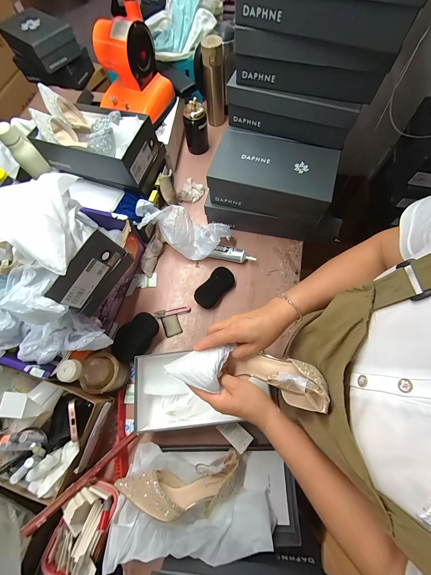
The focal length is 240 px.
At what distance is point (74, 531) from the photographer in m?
0.441

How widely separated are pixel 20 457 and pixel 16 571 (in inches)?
6.63

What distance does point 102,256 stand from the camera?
18.18 inches

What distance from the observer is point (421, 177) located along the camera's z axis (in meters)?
0.763

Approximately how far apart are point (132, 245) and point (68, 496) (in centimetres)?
55.2

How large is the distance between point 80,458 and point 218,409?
324 mm

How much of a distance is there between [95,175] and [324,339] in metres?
0.691

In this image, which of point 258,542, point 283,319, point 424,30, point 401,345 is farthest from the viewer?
point 424,30

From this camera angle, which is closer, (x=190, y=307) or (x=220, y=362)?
(x=220, y=362)

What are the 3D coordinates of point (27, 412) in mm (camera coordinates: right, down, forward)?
(-419, 279, 529)

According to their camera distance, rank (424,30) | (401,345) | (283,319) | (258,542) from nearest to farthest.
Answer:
(401,345)
(283,319)
(258,542)
(424,30)

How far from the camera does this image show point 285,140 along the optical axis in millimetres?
594

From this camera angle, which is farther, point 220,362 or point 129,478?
point 129,478

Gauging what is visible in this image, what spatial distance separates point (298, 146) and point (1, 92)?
201.5 cm

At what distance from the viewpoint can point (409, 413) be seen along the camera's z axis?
19.9 centimetres

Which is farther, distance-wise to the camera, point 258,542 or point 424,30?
point 424,30

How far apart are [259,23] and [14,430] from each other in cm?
97.8

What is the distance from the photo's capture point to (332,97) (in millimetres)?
499

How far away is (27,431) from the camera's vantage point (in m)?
0.485

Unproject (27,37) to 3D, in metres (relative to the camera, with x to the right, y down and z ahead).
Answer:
(-0.721, -0.959, 0.910)

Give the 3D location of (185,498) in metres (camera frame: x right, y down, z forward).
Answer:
(-0.059, 0.419, 0.472)

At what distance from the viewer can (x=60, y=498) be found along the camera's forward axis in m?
0.444

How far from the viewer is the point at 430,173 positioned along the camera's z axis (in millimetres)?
737
